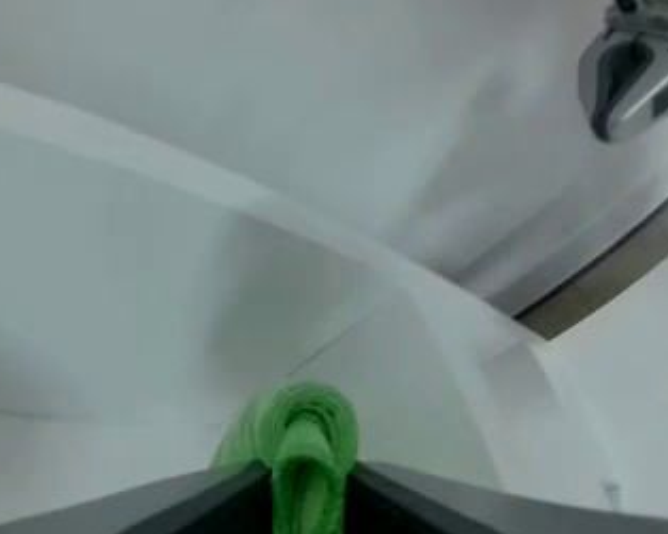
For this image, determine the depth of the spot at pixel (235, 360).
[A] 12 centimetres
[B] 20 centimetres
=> [B] 20 centimetres
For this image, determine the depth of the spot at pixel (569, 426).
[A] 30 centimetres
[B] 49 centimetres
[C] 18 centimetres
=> [A] 30 centimetres
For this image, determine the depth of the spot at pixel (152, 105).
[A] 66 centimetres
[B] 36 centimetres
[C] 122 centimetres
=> [B] 36 centimetres
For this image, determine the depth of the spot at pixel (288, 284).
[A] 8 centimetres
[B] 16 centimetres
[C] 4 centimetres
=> [B] 16 centimetres
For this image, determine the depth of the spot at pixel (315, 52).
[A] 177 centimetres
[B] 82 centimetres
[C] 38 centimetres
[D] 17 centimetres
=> [C] 38 centimetres
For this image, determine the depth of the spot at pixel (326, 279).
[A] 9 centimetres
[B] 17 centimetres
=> [B] 17 centimetres
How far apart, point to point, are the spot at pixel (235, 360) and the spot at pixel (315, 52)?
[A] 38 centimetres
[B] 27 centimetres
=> [A] 38 centimetres
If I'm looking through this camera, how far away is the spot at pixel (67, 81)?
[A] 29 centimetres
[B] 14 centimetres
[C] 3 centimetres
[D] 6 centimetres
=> [A] 29 centimetres
